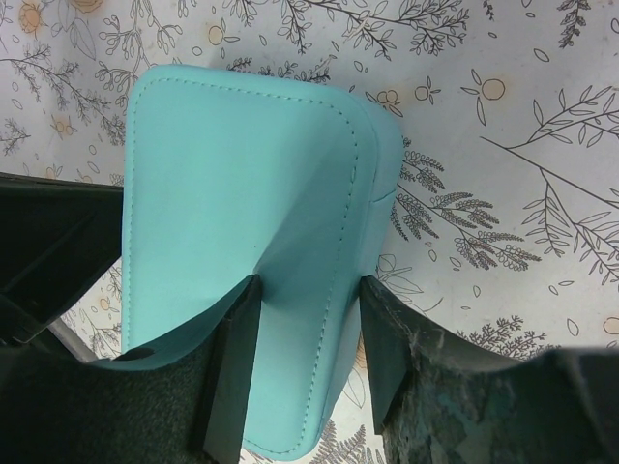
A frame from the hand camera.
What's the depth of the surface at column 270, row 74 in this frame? Maybe 18.3 cm.
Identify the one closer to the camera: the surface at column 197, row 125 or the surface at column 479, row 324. The surface at column 197, row 125 is closer to the camera.
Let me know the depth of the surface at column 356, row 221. 12.7 cm, roughly.
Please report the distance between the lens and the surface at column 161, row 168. Estimated at 15.2 cm.
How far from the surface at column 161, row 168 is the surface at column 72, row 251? Somewhere around 6.0 cm.
